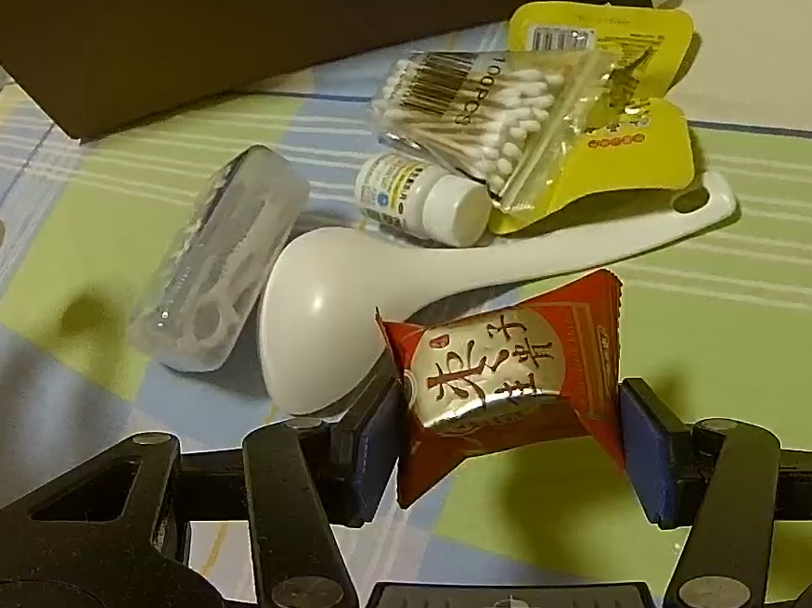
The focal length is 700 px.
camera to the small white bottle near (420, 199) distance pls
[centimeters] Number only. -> 24.9
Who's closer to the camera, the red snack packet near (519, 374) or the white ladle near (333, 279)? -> red snack packet
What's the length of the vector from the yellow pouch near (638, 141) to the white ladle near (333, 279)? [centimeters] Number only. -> 11.8
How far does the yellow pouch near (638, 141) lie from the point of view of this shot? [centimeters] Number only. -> 24.6
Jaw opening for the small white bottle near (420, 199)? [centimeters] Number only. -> 2.7
